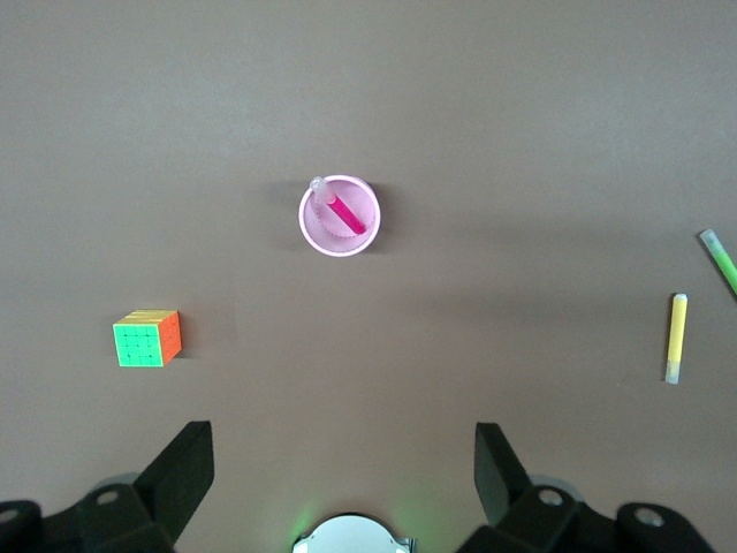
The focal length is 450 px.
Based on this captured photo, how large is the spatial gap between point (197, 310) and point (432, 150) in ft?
1.263

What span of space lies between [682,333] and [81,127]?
84.4cm

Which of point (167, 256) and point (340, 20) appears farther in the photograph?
point (167, 256)

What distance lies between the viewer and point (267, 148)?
1.857ft

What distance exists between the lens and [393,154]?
56.6 centimetres

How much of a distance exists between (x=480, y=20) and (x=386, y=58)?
0.390ft

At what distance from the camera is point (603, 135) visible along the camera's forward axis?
55.5 centimetres

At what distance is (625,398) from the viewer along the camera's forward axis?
646 mm

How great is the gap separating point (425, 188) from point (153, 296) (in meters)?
0.400

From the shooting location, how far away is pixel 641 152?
0.559 m

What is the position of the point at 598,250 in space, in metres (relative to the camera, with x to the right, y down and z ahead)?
(0.302, -0.041, 0.592)

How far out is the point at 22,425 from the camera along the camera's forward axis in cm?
67.3

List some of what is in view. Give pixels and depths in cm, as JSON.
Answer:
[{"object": "pale pink cup", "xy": [339, 216], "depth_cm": 53.4}, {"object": "yellow pen", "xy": [676, 336], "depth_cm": 61.3}, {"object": "colourful puzzle cube", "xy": [147, 339], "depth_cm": 57.1}]

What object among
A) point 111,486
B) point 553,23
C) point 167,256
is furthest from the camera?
point 167,256

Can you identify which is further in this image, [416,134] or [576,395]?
[576,395]

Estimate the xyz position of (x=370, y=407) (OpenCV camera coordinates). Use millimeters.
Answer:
(-2, 185, 655)

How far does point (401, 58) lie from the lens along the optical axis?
536mm

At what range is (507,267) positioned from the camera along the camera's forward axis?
0.600 metres
